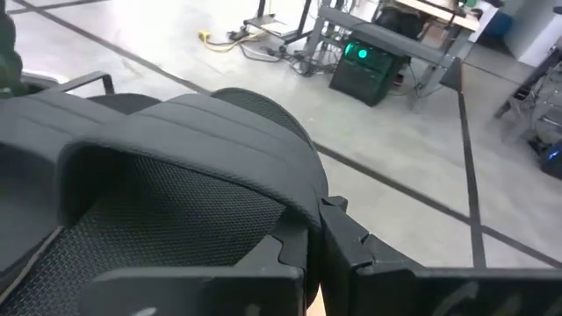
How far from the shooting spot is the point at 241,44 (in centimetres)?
297.1

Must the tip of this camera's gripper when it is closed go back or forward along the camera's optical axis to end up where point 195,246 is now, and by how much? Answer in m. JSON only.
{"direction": "forward", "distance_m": 0.024}

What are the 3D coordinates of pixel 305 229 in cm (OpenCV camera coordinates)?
(0.7, 1.9, 7.8)

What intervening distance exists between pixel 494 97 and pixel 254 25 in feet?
10.003

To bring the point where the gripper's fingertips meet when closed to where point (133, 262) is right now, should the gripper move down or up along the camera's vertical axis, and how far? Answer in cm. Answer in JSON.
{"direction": "down", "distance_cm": 2.8}

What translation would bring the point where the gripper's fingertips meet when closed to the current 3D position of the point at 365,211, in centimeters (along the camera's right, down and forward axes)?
(47.7, 28.6, 152.4)

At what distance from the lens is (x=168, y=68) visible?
2.294 metres

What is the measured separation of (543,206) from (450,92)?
1.649 meters

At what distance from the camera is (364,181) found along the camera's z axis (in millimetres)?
1824

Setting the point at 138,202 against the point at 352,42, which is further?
the point at 352,42

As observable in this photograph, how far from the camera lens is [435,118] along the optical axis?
271.0 centimetres

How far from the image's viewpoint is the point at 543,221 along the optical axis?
6.406 ft

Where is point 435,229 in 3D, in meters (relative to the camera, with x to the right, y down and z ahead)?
(0.903, 0.413, 1.657)

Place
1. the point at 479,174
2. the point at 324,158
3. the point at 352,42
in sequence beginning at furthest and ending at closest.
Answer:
the point at 352,42 → the point at 479,174 → the point at 324,158

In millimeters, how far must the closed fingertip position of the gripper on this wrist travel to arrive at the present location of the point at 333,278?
37

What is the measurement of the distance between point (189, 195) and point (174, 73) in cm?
236.4

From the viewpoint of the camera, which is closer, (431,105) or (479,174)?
(479,174)

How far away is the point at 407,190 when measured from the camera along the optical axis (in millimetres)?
1853

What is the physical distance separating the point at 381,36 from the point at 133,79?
2.012 metres

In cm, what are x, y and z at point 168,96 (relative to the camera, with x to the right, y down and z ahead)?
(-80.4, -44.9, 203.0)

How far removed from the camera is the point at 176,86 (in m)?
2.136

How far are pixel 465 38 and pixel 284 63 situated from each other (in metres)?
1.573

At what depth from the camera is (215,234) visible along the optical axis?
0.453ft

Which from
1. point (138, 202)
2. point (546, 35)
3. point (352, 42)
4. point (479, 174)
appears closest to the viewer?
point (138, 202)

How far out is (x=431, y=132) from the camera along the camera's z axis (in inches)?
98.65

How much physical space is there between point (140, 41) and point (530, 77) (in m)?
3.771

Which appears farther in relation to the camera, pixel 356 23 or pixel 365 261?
pixel 356 23
